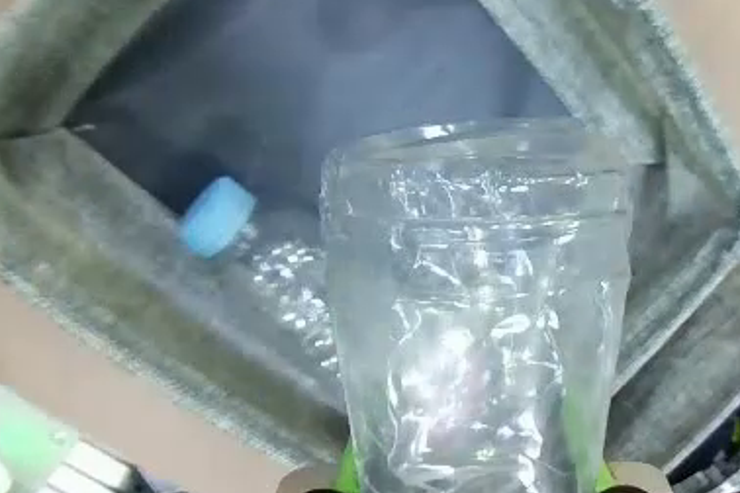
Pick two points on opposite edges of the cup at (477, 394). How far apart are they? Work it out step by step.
Actual span ≈ 4.2 cm
Edge pixels: (345, 401), (609, 388)
Span in the image = √((609 − 345)² + (401 − 388)²) = 264 px
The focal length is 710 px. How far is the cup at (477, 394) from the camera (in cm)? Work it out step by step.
Depth = focal length × actual span / span in the image = 710 × 4.2 / 264 = 11.3 cm
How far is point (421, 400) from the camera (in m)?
0.107
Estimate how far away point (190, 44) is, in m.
0.269
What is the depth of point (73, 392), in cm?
31.6
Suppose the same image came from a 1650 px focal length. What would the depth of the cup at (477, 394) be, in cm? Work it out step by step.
Depth = focal length × actual span / span in the image = 1650 × 4.2 / 264 = 26.2 cm
